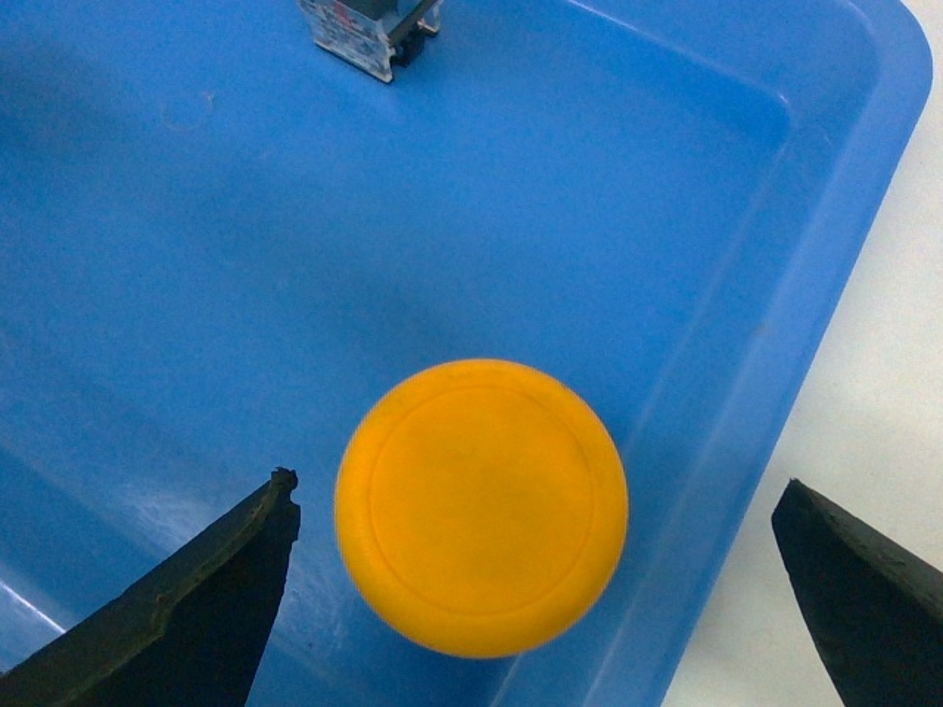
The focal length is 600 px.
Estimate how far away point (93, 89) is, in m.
0.194
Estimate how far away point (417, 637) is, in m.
0.074
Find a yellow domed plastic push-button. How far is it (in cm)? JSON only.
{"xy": [482, 500], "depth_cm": 7.9}
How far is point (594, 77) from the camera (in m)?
0.196
